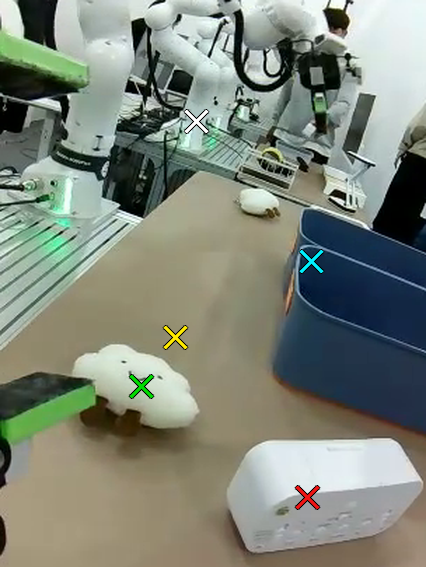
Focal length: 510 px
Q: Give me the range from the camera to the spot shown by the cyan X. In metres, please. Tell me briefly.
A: 0.649 m or so.
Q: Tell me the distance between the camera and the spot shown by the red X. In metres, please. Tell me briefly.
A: I'd estimate 0.293 m.
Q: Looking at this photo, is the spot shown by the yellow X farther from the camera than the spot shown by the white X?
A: No
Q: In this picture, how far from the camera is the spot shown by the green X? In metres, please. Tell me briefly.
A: It's about 0.383 m away.
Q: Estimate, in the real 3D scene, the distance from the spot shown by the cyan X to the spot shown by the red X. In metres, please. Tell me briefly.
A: Straight line: 0.398 m.
